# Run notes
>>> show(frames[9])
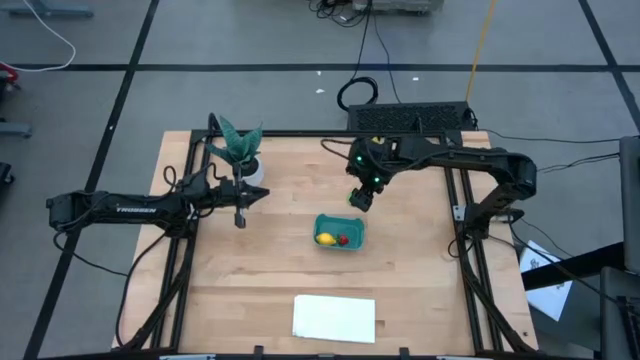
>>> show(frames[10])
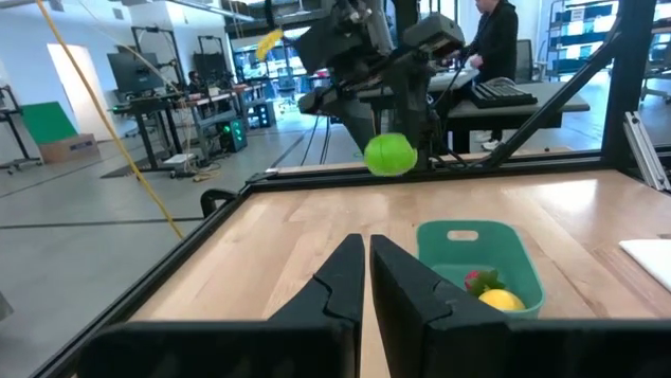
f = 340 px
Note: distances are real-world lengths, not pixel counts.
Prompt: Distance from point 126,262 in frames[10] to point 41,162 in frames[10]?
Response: 411.0 cm

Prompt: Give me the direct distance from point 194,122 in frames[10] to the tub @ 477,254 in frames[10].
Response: 395.8 cm

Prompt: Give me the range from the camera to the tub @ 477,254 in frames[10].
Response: 39.2 cm

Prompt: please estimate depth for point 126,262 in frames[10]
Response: 216.2 cm

